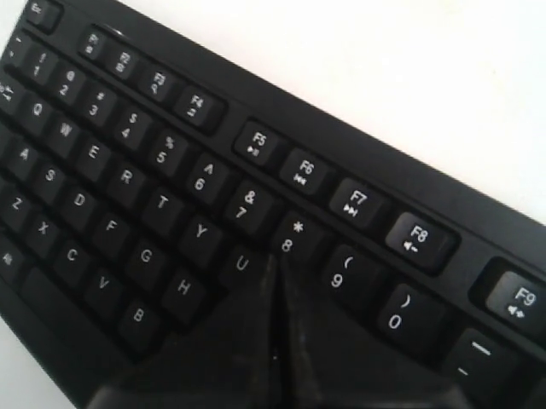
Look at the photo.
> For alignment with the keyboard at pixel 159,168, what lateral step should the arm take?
Roughly 4.2 cm left.
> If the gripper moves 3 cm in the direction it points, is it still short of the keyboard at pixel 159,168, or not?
Yep
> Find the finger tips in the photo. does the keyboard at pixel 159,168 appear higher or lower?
The keyboard at pixel 159,168 is higher in the photo.
